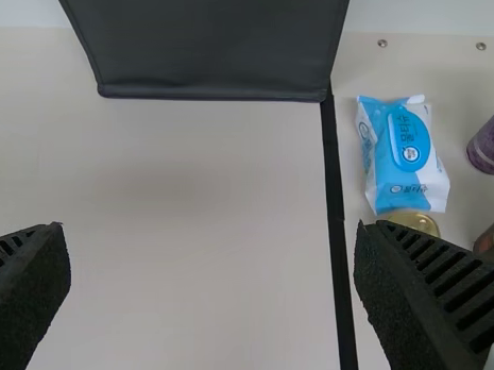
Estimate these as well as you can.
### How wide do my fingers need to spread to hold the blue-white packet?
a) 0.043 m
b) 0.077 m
b

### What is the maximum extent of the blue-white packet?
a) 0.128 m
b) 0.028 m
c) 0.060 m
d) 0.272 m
a

